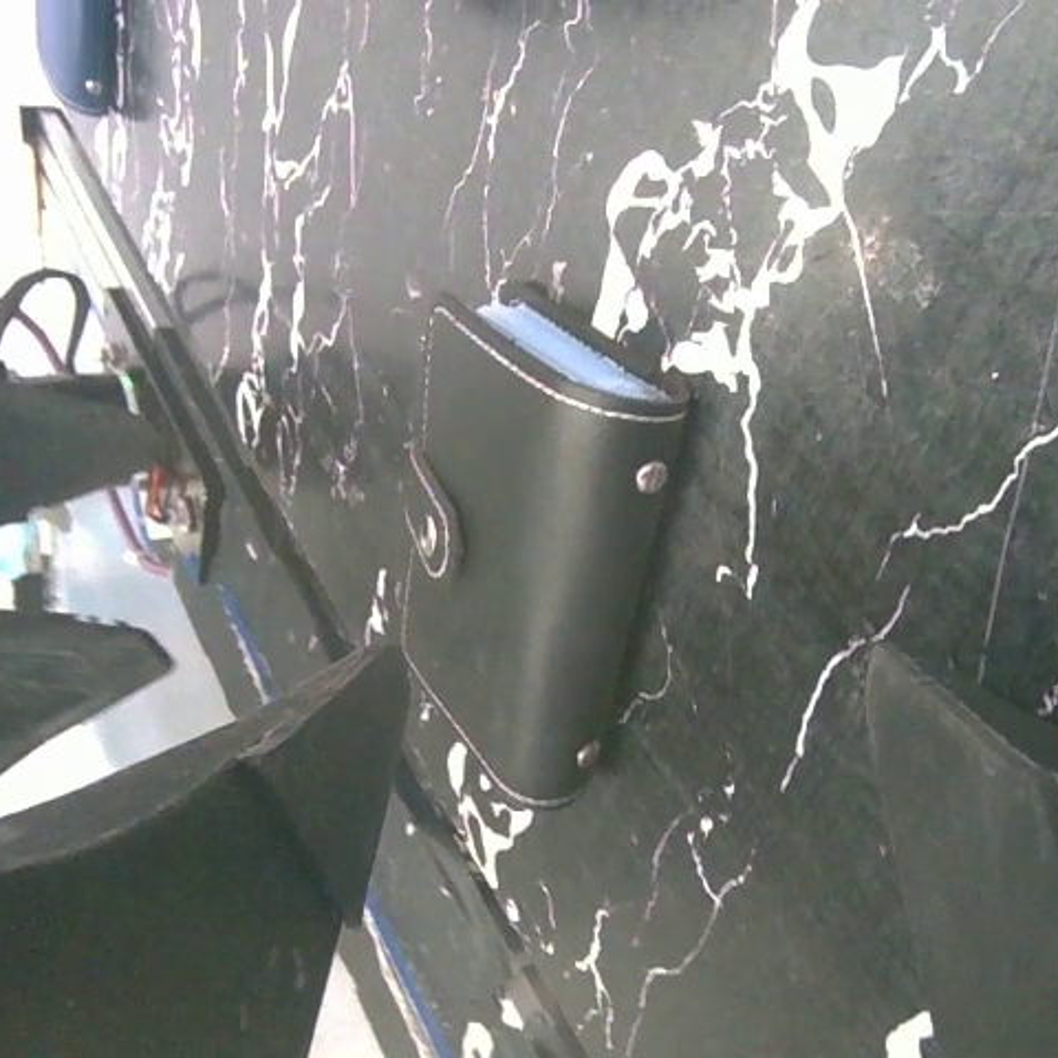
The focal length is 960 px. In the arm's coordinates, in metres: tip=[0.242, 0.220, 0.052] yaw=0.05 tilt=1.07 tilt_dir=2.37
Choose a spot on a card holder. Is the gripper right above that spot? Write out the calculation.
Card holder: at (552, 428)
Going straight down, the gripper lands at: (814, 616)
Gap right in the image: about -0.046 m
Gap up in the image: about 0.033 m
Image right, in the arm's axes = (cos(yaw), sin(yaw)) = (cos(0.05), sin(0.05)) = (0.999, 0.050)
Image up, in the arm's axes = (-sin(yaw), cos(yaw)) = (-0.050, 0.999)
Move = gap right * image right + gap up * image up = -0.046 * (0.999, 0.050) + 0.033 * (-0.050, 0.999) = (-0.048, 0.031) m
New position = tip + move = (0.242, 0.220) + (-0.048, 0.031) = (0.194, 0.251) m
Distance to move = sqrt((-0.048)^2 + 0.031^2) = 0.057 m
Lined up (within 0.02 m)? 0.057 >= 0.02, so no
